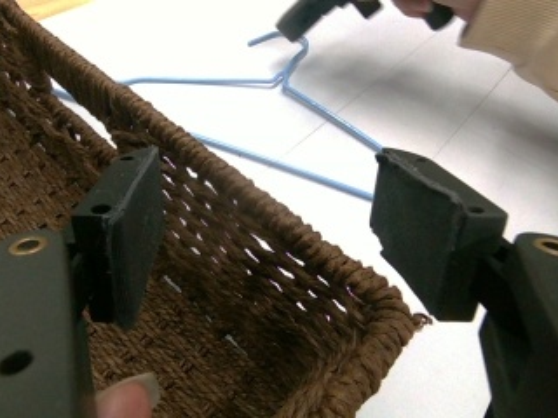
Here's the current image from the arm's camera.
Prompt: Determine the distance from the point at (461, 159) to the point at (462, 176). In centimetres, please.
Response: 2.1 cm

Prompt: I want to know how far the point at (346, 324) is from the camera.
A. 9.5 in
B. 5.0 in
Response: B.

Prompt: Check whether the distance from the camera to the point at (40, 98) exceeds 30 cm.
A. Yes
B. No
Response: B.

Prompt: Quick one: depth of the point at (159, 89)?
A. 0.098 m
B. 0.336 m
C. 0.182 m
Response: B.

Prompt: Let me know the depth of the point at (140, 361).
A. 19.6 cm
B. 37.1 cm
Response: A.

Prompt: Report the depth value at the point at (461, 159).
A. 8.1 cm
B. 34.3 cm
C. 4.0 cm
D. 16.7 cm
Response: B.

